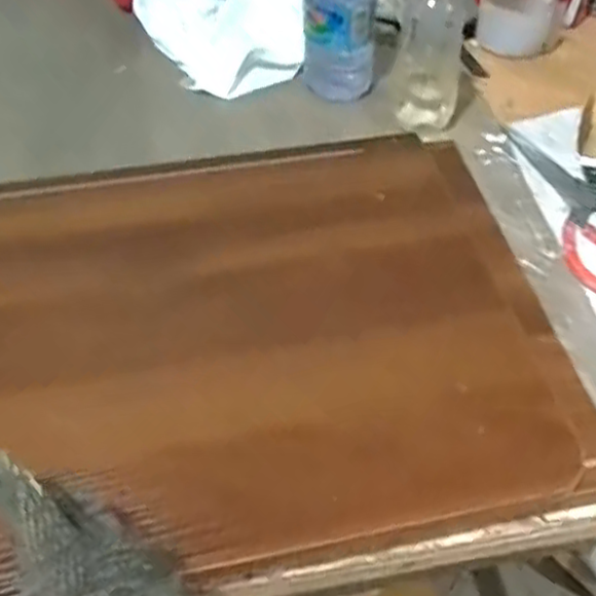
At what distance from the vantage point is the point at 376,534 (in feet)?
1.364

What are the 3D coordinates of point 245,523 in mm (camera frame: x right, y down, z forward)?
(-28, 122, 413)

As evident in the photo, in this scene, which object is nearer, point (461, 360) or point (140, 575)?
point (140, 575)

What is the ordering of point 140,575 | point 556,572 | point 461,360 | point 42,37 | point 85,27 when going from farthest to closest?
point 556,572 > point 85,27 > point 42,37 > point 461,360 > point 140,575

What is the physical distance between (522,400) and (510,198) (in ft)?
0.760

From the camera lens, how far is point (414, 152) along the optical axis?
0.621 meters

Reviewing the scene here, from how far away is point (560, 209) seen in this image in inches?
24.52

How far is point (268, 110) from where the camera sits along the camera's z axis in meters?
0.713

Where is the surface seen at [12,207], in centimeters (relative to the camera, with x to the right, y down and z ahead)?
(-21.2, -6.8, 56.1)

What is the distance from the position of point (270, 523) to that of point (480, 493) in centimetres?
12.1

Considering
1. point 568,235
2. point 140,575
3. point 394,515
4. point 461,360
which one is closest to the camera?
point 140,575

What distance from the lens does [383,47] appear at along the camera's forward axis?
797 mm

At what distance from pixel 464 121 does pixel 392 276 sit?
0.786ft

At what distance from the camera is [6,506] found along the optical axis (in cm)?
33.9

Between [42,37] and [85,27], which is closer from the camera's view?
[42,37]

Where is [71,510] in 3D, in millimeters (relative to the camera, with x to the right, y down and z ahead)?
(-106, 99, 361)

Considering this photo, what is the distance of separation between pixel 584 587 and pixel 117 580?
1079 mm

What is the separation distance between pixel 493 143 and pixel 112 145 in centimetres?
46.0

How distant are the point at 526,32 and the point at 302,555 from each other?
1.928 feet

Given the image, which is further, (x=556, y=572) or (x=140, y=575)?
(x=556, y=572)

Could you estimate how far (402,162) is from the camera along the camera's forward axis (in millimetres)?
611

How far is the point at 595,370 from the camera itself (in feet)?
1.689

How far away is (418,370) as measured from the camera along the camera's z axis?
48.2 cm
